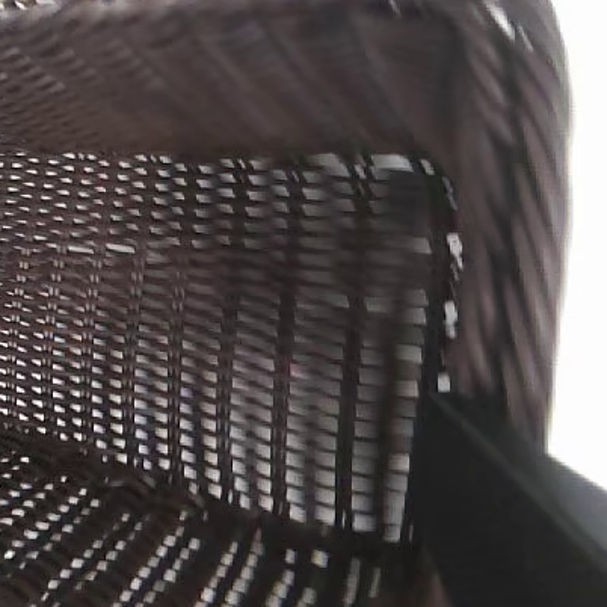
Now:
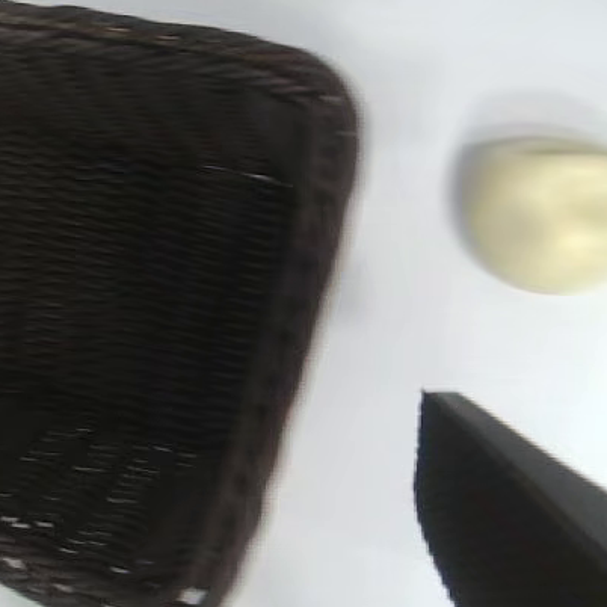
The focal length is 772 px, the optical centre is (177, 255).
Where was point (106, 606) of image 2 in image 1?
out of view
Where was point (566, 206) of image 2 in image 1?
out of view
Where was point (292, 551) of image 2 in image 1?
out of view
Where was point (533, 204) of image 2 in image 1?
out of view
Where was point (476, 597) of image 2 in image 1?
on the gripper
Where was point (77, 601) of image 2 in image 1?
out of view
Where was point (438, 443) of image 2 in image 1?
on the gripper
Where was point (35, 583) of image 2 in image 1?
out of view
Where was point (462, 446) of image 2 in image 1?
on the gripper
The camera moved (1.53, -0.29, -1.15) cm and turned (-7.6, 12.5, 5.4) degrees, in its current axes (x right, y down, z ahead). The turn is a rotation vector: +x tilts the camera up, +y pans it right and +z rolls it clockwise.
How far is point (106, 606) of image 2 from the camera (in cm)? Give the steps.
Same point in image 1: out of view, so can't triangulate
Estimated depth ≈ 24.6 cm
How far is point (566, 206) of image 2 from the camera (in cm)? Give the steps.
Same point in image 1: out of view, so can't triangulate
Estimated depth ≈ 26.6 cm
